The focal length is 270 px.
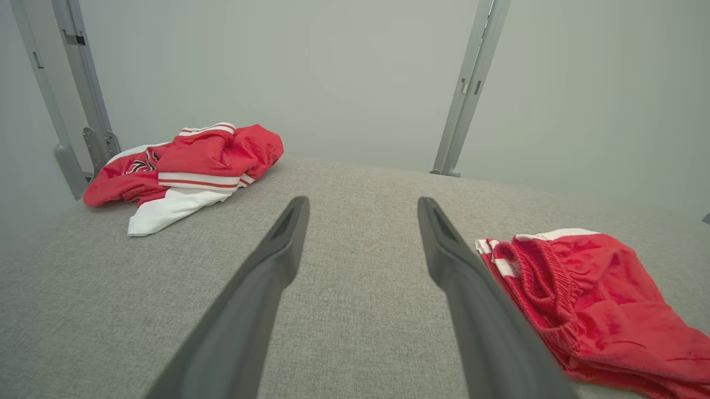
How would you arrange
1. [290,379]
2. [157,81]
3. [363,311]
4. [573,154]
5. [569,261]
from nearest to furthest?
[290,379]
[363,311]
[569,261]
[157,81]
[573,154]

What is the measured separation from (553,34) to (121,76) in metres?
1.104

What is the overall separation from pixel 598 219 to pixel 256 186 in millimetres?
509

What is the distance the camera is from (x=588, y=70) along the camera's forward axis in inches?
26.32

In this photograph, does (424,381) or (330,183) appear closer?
(424,381)

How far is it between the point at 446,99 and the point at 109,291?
0.750m

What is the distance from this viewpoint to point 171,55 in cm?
66.9

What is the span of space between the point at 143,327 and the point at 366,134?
661 mm

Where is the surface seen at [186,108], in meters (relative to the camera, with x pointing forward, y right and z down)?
(0.736, -0.461, -0.228)

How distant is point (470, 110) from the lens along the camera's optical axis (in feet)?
2.403

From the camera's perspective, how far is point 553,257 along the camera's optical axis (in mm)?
233

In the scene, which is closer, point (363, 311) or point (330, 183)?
point (363, 311)

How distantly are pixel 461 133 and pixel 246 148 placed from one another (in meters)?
0.613

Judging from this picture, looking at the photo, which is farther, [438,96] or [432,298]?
[438,96]

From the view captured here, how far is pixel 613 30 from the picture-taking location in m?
0.623

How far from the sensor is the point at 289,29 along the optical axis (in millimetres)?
643

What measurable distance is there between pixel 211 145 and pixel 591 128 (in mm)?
949

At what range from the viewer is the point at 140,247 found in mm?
254

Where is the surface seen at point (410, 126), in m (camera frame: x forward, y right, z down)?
(0.754, 0.158, -0.183)

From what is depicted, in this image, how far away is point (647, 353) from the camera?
0.563 feet

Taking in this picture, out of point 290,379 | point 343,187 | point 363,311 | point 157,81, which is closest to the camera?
point 290,379

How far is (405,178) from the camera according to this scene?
44.0 centimetres

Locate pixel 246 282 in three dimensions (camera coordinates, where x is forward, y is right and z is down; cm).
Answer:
(7.0, -2.8, 2.4)
